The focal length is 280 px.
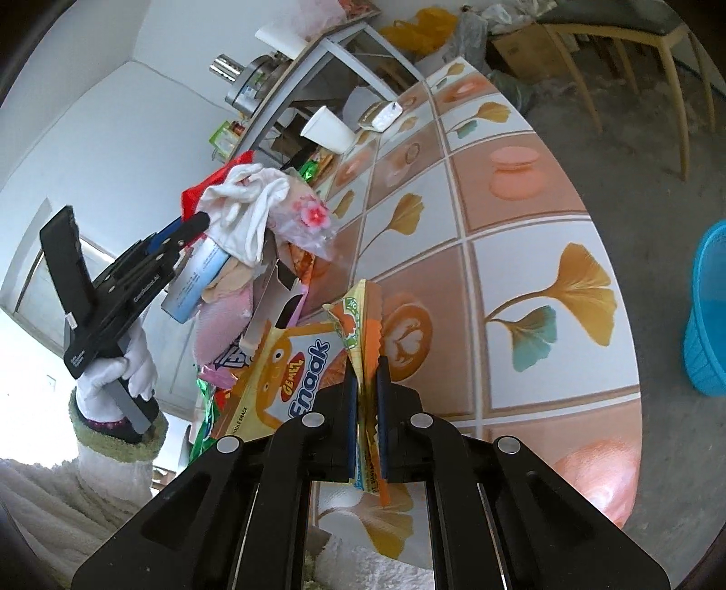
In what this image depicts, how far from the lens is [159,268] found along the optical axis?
0.520ft

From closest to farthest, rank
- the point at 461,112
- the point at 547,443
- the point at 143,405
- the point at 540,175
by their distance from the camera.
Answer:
the point at 547,443
the point at 540,175
the point at 143,405
the point at 461,112

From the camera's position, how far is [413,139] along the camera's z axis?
303mm

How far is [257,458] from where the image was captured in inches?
2.73

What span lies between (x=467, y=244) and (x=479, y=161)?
86 mm

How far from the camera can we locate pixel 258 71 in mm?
771

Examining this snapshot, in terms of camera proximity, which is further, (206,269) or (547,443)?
(206,269)

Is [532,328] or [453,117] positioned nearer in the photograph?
[532,328]

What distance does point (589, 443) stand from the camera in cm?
7.6

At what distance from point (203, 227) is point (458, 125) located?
0.871ft

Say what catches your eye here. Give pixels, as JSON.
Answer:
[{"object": "orange snack packet", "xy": [295, 368]}]

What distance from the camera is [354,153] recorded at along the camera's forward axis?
436 millimetres

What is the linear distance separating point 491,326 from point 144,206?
7.702ft

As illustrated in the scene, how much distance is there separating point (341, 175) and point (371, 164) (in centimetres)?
8.8

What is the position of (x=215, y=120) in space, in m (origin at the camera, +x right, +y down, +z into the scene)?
(-1.439, -1.654, 1.909)

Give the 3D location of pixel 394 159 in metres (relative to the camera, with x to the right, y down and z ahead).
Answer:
(0.028, -0.170, 0.311)

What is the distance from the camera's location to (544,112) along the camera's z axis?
739mm

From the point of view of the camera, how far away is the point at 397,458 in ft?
0.228
